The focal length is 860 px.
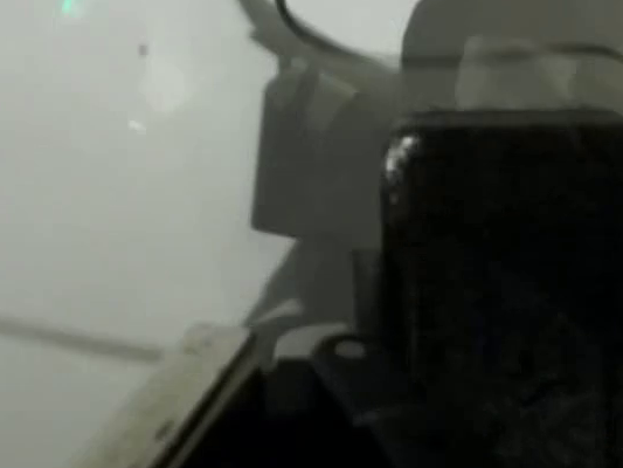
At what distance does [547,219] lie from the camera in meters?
0.150

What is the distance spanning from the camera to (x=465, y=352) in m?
0.147

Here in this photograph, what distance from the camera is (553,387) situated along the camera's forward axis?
0.480 feet

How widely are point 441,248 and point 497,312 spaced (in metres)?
0.015

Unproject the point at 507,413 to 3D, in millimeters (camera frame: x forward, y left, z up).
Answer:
(146, -34, -31)

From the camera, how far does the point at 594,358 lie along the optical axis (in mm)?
147

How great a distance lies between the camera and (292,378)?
4.92 inches

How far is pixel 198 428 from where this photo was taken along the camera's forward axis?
0.105 meters

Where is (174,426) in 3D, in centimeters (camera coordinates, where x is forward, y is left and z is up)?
(10.6, 1.6, -2.3)

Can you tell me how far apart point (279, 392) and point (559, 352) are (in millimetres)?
54

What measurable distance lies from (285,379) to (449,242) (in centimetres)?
4.2

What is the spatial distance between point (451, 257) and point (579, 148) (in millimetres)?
30

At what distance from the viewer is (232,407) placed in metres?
0.110

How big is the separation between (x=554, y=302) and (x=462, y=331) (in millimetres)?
17

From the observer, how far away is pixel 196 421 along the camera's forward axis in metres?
0.106

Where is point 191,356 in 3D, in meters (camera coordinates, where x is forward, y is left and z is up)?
(0.121, 0.017, -0.017)

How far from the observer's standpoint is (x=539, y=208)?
0.492 ft
